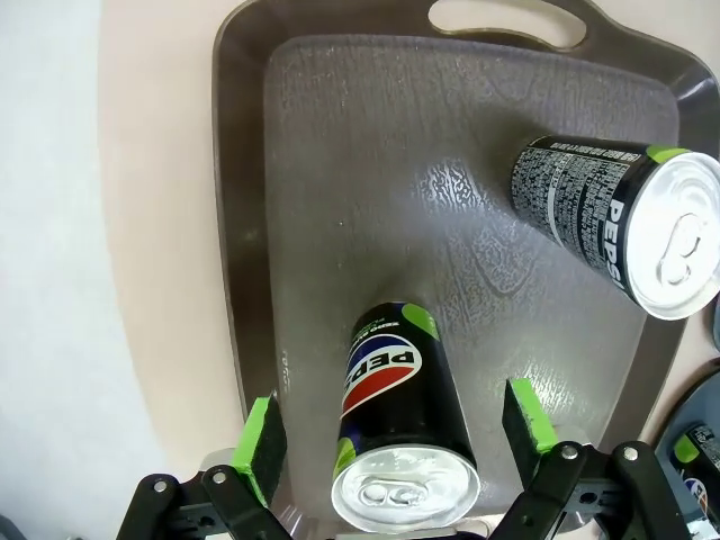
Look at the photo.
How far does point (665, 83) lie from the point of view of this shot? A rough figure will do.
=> 174 mm
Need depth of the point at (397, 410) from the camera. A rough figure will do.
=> 136 mm
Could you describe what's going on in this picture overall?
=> A dark grey-brown tray with a handle cutout sits on a pale surface, with two black Pepsi cans on it. A black gripper with green pads reaches in from the bottom, its jaws on either side of the nearer can. Part of another dark can in a bluish container shows at the right edge.
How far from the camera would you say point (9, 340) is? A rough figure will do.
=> 266 mm
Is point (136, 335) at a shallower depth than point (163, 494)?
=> No
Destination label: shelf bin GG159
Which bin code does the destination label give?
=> The label gives bin code GG159.
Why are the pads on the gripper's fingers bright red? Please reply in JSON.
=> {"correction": "The pads on the gripper's fingers are bright green, not red."}
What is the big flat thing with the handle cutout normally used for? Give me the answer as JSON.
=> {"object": "tray", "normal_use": "carrying and serving food or drinks"}
